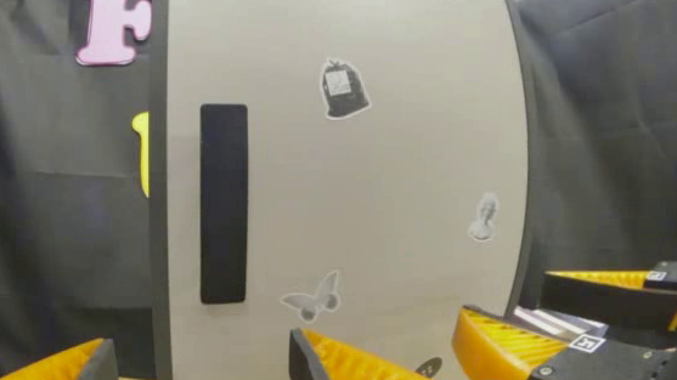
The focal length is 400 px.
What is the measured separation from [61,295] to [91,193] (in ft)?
1.03

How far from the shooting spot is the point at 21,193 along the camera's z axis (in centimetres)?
70.8

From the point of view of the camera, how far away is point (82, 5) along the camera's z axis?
0.80 m

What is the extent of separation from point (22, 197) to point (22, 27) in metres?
0.57

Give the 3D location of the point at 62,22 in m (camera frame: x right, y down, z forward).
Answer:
(-0.735, -0.532, 0.779)

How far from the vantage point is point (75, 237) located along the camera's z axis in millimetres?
763

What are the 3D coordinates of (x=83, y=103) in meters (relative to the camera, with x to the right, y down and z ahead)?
(-0.624, -0.239, 0.788)

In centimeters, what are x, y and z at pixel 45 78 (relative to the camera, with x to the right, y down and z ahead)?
(-73.4, -32.0, 74.5)

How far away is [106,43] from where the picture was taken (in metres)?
0.83

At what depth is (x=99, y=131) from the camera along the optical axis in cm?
80.1

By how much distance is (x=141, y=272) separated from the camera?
0.82 metres

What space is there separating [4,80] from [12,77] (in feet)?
0.09

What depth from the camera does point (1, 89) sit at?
0.68m

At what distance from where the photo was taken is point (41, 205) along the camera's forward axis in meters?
0.73

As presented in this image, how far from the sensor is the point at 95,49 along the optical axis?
82.3 centimetres

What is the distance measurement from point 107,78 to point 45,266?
583 millimetres
